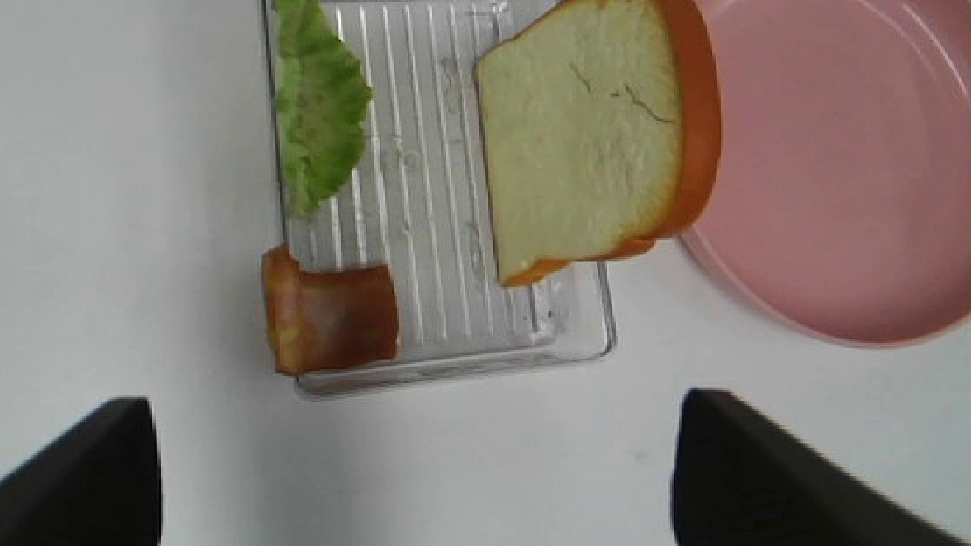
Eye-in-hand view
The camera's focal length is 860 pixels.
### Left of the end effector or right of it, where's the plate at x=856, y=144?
right

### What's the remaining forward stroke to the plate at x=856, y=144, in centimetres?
33

